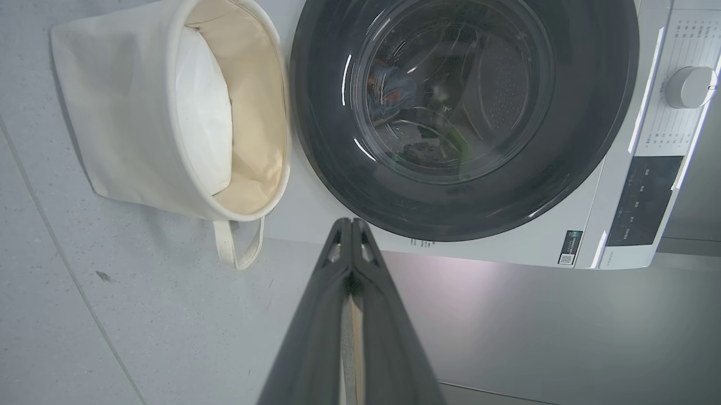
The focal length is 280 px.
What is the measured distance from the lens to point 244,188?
388 millimetres

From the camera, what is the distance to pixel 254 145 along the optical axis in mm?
388

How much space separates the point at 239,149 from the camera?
1.268ft

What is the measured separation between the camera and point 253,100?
1.201 feet
